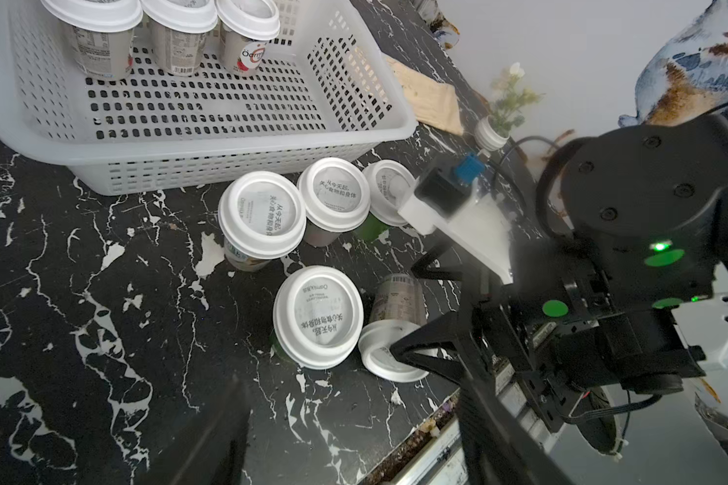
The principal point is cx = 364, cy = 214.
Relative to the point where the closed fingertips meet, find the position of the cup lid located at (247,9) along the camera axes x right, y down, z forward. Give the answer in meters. [-0.127, -0.271, 0.288]
